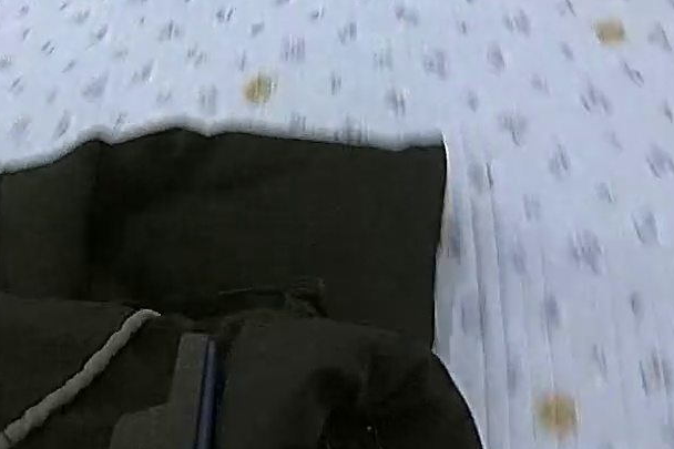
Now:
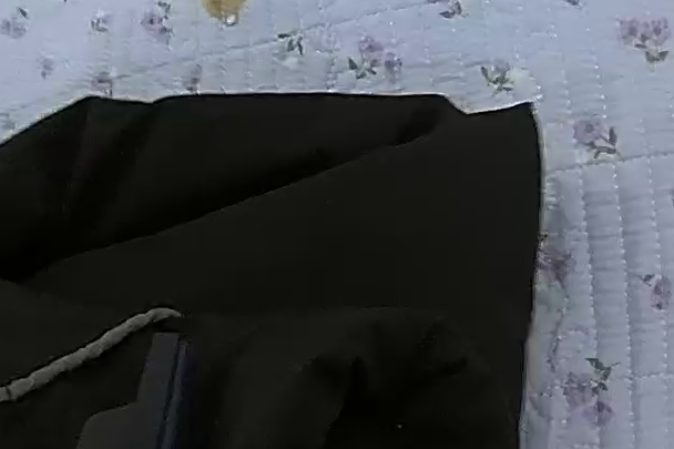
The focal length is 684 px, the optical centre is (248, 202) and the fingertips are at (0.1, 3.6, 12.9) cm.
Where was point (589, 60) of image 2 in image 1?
[478, 140]
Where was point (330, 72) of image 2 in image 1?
[322, 133]
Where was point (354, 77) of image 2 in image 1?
[337, 136]
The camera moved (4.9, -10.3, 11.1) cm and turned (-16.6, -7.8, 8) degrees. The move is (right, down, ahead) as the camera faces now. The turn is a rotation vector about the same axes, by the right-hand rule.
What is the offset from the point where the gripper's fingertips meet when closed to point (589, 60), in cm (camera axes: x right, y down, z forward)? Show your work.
Match in image 1: (478, 140)
Lens distortion: large, but it mostly cancels out here
With the camera's turn undone = (478, 140) rotated by (16.6, 7.8, -8) degrees = (584, -126)
Shift in y = -126 - 60 = -186 px
Pixels from centre = -126 - 202 = -328 px
Depth = (focal length * move down - pixels from centre * move ahead) / shift = (684 * (-10.3) - (-328) * 11.1) / (-186) = (-7045.2 - (-3640.8)) / (-186) = -3404.4 / (-186) = 18.3 cm
Right of the camera ~ 10.2 cm
Down from the camera ~ -4.3 cm
Offset = (right, down, depth) - fingertips = (10.2, -4.3, 18.3) - (0.1, 3.6, 12.9) = (10.1, -7.9, 5.4) cm
Is that point where the fingertips would close? no
